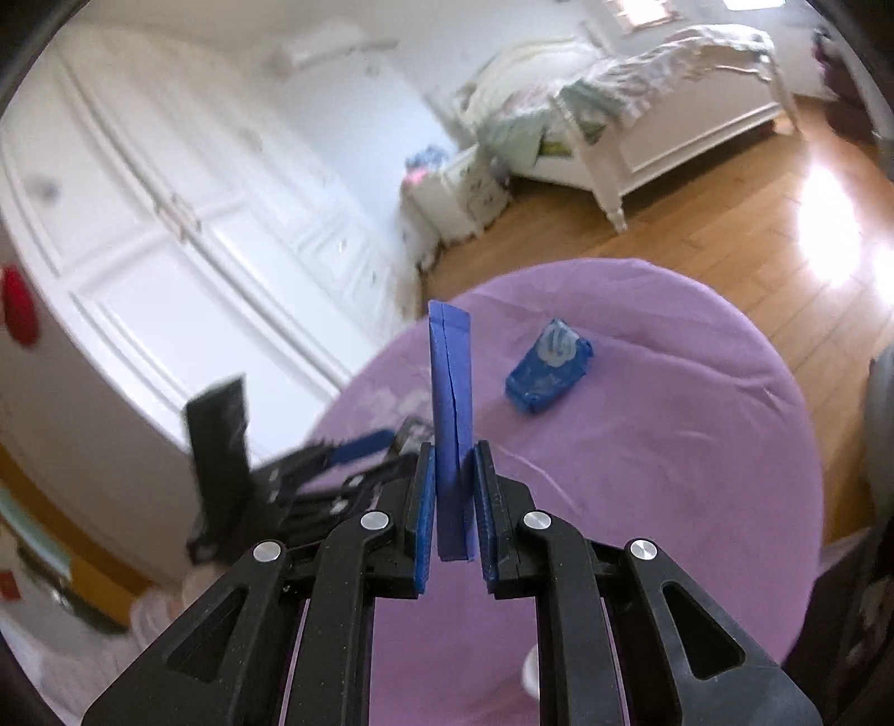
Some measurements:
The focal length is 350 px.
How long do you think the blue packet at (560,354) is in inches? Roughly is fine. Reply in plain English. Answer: Lengthwise, the blue packet at (560,354) comes in at around 3 inches.
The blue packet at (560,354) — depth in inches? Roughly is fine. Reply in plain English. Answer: Along the camera's viewing axis, the blue packet at (560,354) is 11 inches out.
